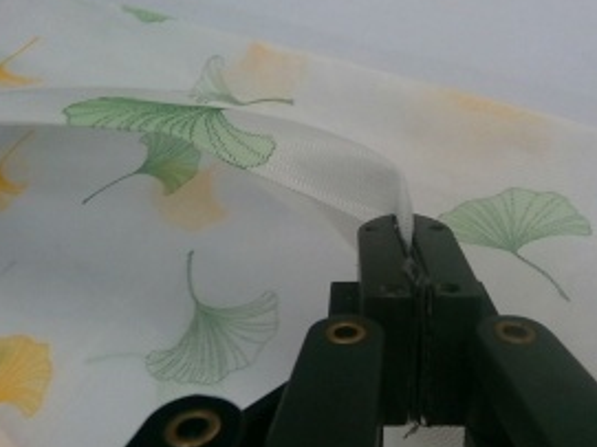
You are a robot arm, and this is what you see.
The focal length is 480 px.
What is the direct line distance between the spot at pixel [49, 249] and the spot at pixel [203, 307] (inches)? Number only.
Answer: 3.6
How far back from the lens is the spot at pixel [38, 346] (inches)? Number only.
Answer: 8.3
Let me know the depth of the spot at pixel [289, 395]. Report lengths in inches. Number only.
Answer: 2.4
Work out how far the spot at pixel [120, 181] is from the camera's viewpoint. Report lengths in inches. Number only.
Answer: 10.2
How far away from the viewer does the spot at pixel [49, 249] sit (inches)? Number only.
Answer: 9.5
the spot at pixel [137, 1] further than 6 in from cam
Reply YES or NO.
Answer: YES
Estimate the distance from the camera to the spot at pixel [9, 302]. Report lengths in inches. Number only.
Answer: 9.0
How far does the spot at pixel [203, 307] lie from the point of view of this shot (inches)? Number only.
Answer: 7.9
